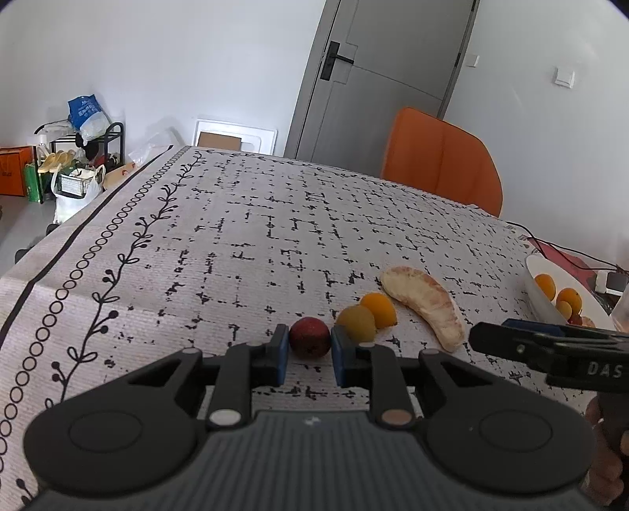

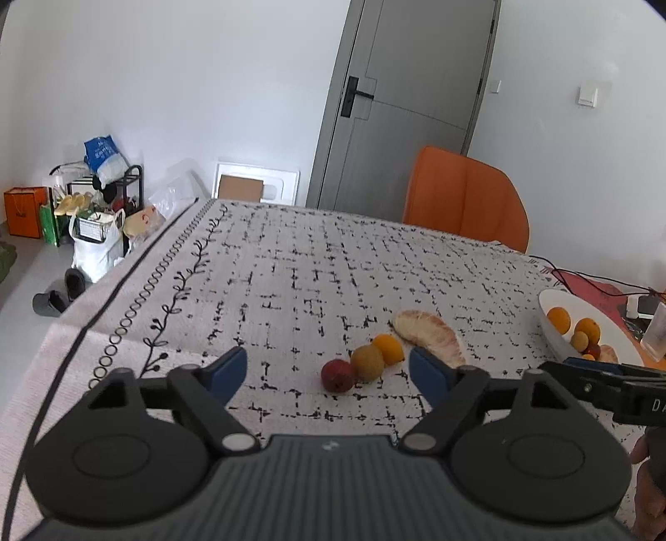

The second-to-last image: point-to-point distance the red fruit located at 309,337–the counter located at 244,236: 12.9 cm
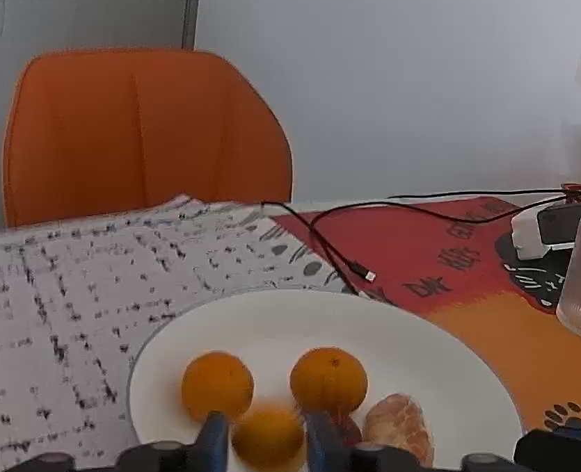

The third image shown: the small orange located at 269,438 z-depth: 13.8 cm
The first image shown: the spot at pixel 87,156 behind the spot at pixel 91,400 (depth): 120.2 cm
